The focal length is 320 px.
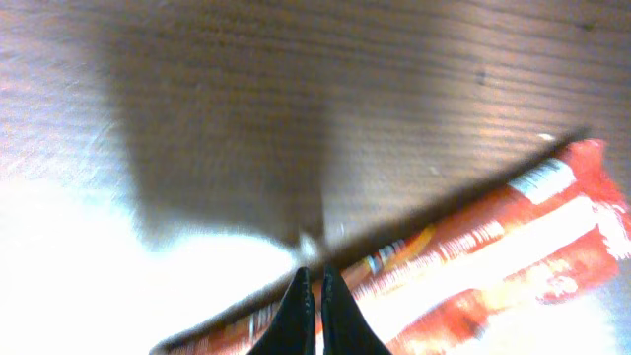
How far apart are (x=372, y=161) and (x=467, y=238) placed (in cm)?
4.2

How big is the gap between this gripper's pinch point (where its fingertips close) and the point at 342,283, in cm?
1.8

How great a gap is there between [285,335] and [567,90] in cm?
12.2

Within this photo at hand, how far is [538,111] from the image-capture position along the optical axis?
0.111 m

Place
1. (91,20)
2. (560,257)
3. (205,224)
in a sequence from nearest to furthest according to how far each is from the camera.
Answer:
1. (91,20)
2. (205,224)
3. (560,257)

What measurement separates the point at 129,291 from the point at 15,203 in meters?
0.039

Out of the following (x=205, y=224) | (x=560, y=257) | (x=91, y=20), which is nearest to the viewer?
(x=91, y=20)

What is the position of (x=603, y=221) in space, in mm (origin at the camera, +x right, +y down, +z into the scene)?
(104, 16, 113)

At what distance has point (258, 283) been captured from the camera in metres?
0.109

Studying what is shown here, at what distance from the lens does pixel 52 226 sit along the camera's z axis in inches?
3.39

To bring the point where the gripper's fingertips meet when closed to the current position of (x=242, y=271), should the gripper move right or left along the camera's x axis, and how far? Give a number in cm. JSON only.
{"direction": "left", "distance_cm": 2.3}

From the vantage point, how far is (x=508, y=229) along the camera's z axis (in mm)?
109

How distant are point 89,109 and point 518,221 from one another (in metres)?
0.134

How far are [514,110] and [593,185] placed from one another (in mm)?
39

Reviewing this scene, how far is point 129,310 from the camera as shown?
0.101m

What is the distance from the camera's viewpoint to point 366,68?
0.091 m

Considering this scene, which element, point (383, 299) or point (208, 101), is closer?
point (208, 101)

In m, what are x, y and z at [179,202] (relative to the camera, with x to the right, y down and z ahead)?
(-0.038, 0.008, 0.092)

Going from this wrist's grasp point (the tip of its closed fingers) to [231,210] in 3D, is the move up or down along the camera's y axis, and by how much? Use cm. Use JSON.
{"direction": "up", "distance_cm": 2.4}

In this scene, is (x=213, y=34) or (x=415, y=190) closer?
(x=213, y=34)

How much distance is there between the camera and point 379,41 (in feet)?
0.292

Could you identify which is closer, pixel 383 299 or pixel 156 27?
pixel 156 27

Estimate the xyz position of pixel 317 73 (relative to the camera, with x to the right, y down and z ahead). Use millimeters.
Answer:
(1, -28, 88)

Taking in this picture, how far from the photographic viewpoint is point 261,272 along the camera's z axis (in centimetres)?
10.7

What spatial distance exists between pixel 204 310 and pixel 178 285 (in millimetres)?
13

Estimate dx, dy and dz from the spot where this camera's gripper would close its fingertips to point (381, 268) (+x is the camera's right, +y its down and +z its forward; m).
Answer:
(0.023, -0.004, 0.013)

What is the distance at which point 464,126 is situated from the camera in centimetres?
10.6
